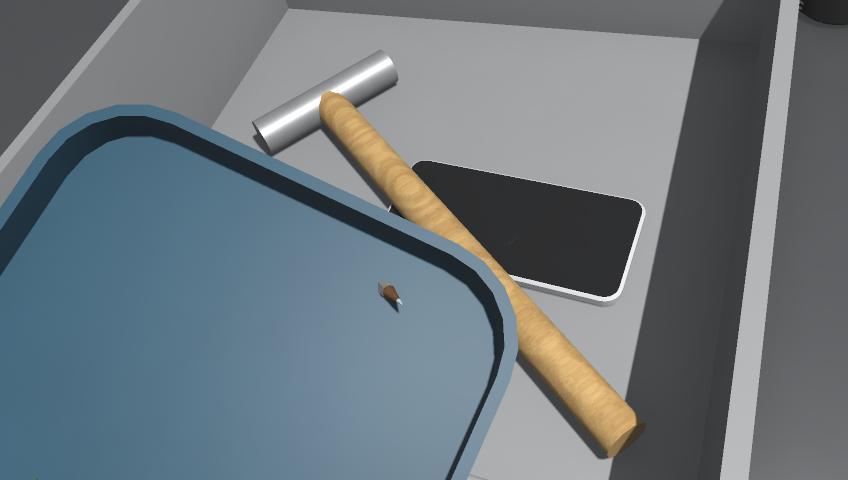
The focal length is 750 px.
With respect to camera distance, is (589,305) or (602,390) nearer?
(602,390)

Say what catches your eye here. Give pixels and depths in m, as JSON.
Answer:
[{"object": "hammer", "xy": [436, 217], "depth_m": 0.461}]

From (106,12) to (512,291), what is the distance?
0.516 meters

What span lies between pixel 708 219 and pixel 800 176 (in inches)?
2.64

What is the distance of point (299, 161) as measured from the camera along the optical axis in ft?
1.792

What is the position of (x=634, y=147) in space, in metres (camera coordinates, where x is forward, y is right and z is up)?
(0.499, 0.139, 0.061)

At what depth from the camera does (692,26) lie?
1.773 feet

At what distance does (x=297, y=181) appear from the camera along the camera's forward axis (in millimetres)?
344

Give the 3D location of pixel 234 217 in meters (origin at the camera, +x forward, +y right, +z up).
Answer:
(0.359, -0.090, 0.011)

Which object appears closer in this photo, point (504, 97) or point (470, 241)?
point (470, 241)

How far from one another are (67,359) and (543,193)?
0.941ft

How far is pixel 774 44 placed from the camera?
1.229ft

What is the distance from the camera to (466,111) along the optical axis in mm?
546

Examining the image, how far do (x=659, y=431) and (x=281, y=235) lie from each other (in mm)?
215

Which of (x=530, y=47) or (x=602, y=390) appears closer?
(x=602, y=390)

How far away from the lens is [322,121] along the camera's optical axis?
54.7 cm

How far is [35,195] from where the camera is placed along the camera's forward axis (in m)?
0.345

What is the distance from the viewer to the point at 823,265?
42.8 centimetres
